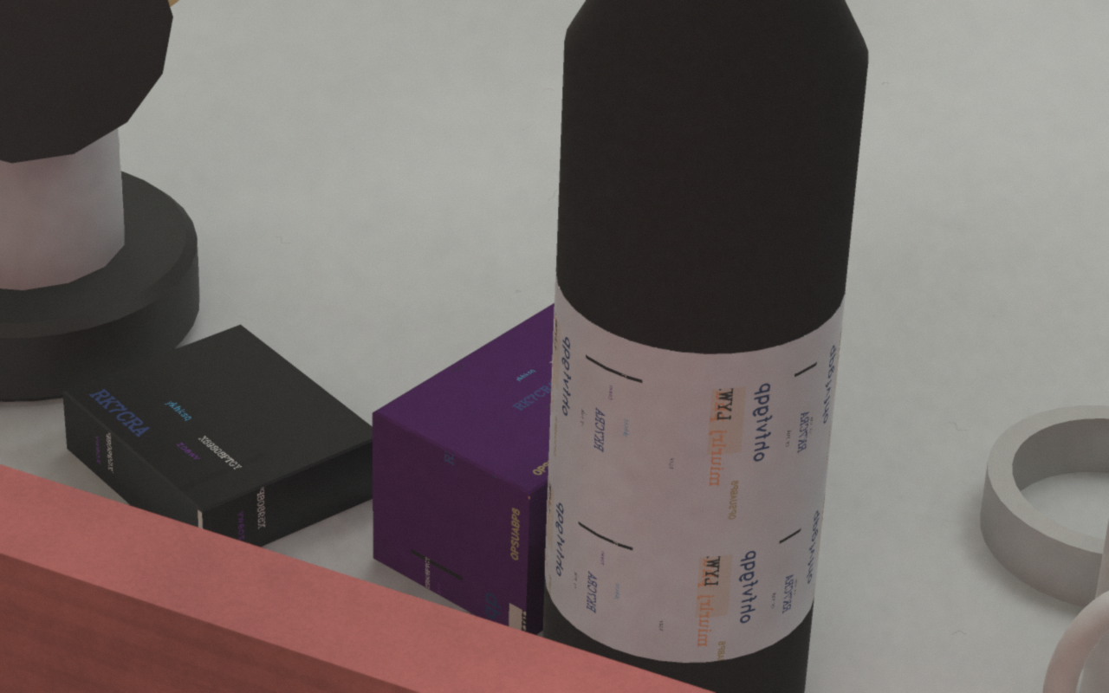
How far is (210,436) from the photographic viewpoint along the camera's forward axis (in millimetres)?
1006

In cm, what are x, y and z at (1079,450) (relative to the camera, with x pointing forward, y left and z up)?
(104.4, -19.3, -3.8)

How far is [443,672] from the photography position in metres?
0.423

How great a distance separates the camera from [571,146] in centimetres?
82.0

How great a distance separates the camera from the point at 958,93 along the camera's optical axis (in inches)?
51.22

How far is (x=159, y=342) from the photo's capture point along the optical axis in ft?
3.557

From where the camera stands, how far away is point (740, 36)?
0.781 meters

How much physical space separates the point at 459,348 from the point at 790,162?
0.333 m

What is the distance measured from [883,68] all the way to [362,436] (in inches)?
16.30

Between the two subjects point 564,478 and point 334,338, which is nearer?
point 564,478

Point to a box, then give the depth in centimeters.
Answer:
(223, 439), 100.5 centimeters

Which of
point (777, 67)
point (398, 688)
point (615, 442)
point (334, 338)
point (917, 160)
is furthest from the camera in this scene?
point (917, 160)

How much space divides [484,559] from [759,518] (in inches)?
4.89

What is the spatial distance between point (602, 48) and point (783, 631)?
8.24 inches

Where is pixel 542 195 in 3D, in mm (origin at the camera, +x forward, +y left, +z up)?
(1211, 5, 65)

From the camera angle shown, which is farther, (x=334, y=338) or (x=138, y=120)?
(x=138, y=120)

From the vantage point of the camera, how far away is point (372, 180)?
47.92 inches

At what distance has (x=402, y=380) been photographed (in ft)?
3.569
